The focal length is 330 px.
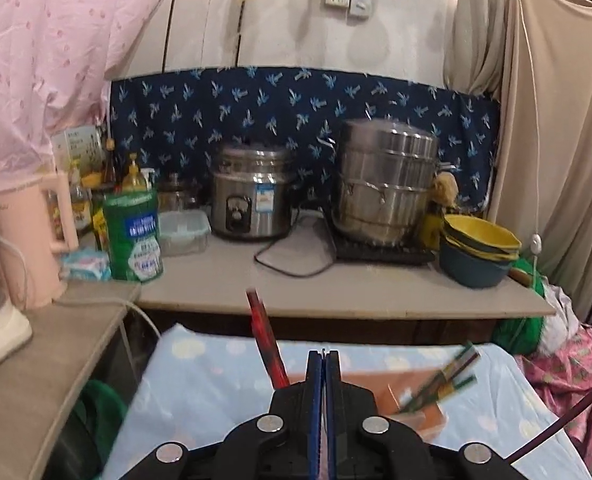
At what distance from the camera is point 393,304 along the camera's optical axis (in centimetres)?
67.4

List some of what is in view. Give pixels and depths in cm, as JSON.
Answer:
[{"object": "spotted blue tablecloth", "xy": [196, 387], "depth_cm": 43.0}, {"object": "orange holder box", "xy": [421, 409], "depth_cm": 25.7}, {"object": "red chopstick", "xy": [266, 340], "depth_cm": 21.6}]

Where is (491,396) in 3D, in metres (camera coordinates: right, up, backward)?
(0.337, -0.266, -0.441)

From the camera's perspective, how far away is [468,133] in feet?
3.307

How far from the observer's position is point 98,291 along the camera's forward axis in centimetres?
56.8

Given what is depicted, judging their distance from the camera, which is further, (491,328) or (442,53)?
(442,53)

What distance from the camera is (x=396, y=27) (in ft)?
3.386

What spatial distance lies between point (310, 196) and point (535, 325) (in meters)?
0.901

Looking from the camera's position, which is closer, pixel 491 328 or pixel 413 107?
pixel 491 328

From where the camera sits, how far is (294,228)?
105.2cm

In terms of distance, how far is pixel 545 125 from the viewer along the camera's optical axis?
880 mm

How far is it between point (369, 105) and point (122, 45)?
909 millimetres

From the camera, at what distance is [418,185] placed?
0.786 m

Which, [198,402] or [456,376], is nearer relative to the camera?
[456,376]

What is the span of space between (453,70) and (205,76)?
927mm

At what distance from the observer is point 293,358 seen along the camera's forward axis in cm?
51.5

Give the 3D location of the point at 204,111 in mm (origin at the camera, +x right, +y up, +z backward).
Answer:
(-320, 448, -1037)

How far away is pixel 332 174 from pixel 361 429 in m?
1.123
